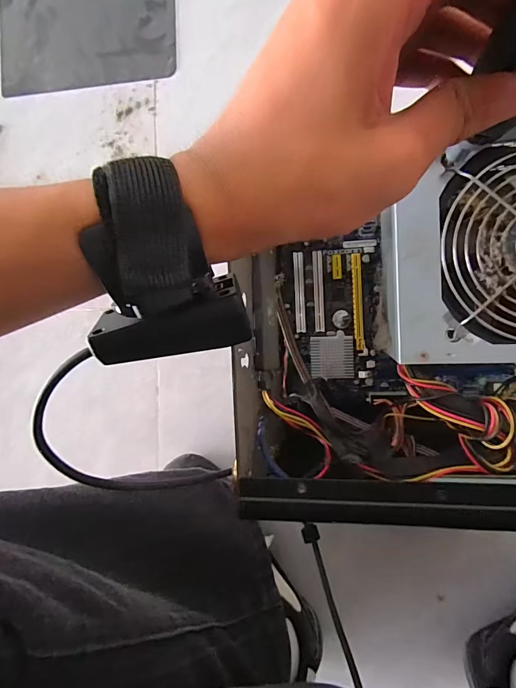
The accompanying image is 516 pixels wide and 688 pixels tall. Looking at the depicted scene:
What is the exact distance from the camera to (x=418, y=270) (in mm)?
224

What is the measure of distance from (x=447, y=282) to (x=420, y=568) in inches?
14.14

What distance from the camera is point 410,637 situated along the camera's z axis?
419 mm

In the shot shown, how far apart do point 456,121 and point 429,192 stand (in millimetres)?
97

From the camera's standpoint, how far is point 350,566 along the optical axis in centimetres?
44.2

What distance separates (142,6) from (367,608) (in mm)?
754

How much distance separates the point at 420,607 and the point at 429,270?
1.277 ft

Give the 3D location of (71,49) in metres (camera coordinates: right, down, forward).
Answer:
(-0.232, -0.368, 0.459)

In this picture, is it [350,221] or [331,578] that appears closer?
[350,221]

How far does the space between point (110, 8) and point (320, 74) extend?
1.694 feet

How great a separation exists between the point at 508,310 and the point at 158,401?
1.275ft

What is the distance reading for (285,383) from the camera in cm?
38.0

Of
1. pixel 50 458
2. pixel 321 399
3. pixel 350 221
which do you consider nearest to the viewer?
pixel 350 221

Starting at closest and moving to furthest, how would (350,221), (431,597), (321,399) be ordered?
(350,221) → (321,399) → (431,597)

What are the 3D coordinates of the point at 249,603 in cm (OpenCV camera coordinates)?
(-0.6, 21.9, 33.6)

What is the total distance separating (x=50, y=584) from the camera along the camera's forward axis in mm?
176

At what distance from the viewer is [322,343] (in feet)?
1.33

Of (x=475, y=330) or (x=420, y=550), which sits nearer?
(x=475, y=330)

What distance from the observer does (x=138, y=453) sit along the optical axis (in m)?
0.48

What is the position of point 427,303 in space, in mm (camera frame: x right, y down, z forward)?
(105, -26, 225)

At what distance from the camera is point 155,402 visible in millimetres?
478

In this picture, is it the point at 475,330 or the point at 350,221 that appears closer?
the point at 350,221

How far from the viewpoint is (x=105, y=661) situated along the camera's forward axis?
17.5 cm
